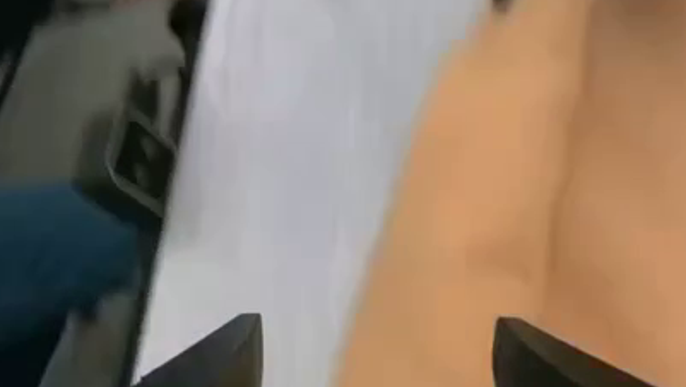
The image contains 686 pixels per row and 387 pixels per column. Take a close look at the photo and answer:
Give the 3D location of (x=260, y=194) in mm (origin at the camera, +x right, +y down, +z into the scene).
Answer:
(-43, 1, 287)

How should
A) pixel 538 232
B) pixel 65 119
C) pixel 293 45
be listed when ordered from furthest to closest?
pixel 65 119 → pixel 293 45 → pixel 538 232

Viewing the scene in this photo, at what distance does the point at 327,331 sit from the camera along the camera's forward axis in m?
0.236

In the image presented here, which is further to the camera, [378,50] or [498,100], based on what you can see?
[378,50]

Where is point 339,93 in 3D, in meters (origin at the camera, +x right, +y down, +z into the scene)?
(-0.002, -0.053, 0.303)

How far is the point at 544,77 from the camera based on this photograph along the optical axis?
0.216 m

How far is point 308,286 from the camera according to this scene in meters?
0.250

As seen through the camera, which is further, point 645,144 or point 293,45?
point 293,45

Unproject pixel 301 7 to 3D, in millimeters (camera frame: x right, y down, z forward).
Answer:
(-25, -113, 349)

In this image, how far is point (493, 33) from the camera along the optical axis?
0.237m

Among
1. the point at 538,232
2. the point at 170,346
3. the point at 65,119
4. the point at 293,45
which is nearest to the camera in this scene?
the point at 538,232

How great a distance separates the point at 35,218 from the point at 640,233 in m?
0.632

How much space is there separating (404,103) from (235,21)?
146 millimetres

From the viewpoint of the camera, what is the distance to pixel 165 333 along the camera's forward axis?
264 mm

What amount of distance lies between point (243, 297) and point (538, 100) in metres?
0.154

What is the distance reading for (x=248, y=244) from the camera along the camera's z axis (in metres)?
0.274

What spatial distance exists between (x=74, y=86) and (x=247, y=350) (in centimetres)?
183.8

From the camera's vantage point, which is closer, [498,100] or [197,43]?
[498,100]

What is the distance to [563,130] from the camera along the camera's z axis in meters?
0.210

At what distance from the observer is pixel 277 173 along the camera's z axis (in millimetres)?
290

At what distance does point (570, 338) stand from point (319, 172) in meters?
0.141

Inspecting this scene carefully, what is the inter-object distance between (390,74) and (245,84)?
0.297 feet

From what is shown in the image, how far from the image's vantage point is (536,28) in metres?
0.228
